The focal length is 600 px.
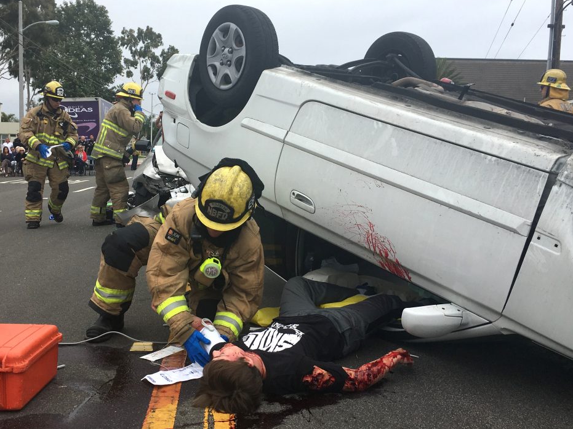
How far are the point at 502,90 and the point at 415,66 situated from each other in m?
29.5

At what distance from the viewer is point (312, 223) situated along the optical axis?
3.77 m

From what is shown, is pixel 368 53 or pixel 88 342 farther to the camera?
pixel 368 53

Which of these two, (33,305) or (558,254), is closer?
(558,254)

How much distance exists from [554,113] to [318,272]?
188cm

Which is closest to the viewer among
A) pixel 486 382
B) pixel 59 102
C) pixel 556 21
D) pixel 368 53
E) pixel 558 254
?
pixel 558 254

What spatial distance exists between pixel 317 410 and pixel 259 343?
0.48m

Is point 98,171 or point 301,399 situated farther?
point 98,171

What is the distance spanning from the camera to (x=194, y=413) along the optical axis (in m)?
2.74

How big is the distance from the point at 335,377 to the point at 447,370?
32.5 inches

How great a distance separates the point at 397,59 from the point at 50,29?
127ft

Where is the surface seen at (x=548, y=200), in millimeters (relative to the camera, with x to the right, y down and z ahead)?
(1207, -67, 2732)

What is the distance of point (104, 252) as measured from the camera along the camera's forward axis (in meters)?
3.56

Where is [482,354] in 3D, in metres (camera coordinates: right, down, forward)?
(1.20, 0.87, 3.65)

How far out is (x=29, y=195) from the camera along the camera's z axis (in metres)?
8.13

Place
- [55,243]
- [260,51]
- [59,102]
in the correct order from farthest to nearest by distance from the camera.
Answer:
1. [59,102]
2. [55,243]
3. [260,51]

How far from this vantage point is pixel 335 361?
3.48 metres

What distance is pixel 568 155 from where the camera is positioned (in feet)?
9.15

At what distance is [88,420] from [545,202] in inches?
89.9

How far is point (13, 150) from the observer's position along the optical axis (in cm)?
2250

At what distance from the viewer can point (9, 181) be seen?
60.5 feet

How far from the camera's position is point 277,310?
4.15 m

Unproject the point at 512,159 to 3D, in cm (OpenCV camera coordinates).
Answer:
(110, -27, 288)
